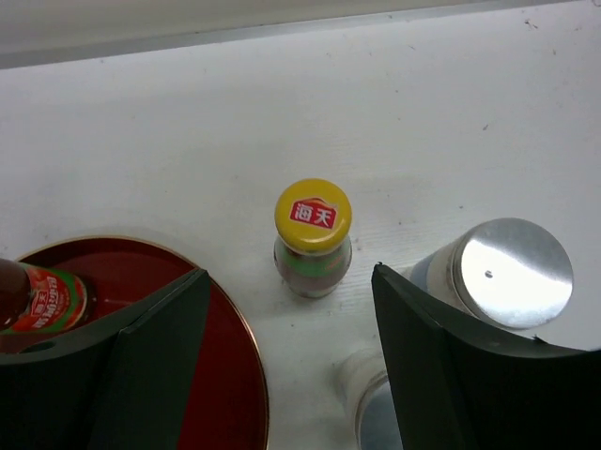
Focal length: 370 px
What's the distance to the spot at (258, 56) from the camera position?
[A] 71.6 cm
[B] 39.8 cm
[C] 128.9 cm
B

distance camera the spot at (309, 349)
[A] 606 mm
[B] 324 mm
B

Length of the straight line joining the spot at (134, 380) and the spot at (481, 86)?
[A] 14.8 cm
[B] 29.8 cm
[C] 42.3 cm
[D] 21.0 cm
C

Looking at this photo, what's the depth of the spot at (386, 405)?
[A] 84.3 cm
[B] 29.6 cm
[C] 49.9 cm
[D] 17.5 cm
D

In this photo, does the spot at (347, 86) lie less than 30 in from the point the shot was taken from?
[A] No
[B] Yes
B

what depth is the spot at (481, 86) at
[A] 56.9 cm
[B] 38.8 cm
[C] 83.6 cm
B

